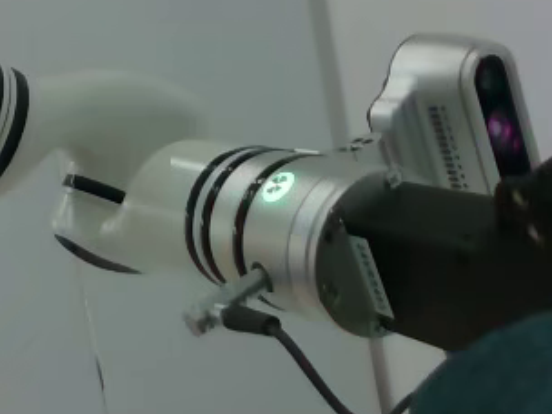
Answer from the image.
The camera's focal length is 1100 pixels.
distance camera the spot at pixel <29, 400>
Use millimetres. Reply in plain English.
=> Relative to the camera, the spot at pixel <29, 400> sits at a depth of 1448 millimetres.
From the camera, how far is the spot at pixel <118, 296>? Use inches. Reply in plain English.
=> From the viewpoint of this photo, the spot at pixel <118, 296> is 57.1 inches away.
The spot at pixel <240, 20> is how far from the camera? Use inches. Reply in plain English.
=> From the lens, the spot at pixel <240, 20> is about 56.1 inches away.
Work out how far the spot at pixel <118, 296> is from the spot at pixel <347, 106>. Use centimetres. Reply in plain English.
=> Taking depth into account, the spot at pixel <118, 296> and the spot at pixel <347, 106> are 38.9 centimetres apart.
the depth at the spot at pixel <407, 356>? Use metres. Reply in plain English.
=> The spot at pixel <407, 356> is at a depth of 1.410 metres.
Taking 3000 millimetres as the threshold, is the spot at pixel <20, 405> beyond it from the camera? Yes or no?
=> No
